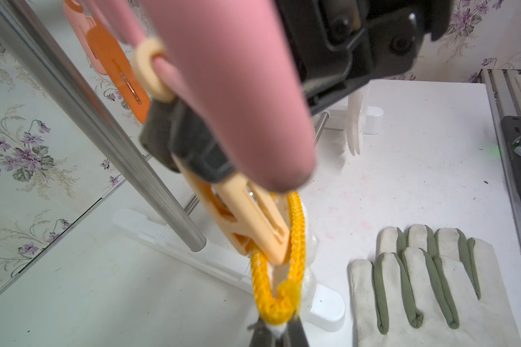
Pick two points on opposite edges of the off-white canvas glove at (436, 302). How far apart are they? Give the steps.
True span ≈ 17.2 cm
Opposite edges: (353, 302), (508, 302)
Span in the image = 508 − 353 = 155 px
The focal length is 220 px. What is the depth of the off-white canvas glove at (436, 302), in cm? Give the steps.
Distance = focal length × true span ÷ span in the image = 220 × 17.2 ÷ 155 = 24.4 cm
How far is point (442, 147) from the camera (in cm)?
41.3
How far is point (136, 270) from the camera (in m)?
0.345
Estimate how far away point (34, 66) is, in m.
0.125
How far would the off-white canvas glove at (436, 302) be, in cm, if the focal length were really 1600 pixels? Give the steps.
Distance = focal length × true span ÷ span in the image = 1600 × 17.2 ÷ 155 = 177.5 cm
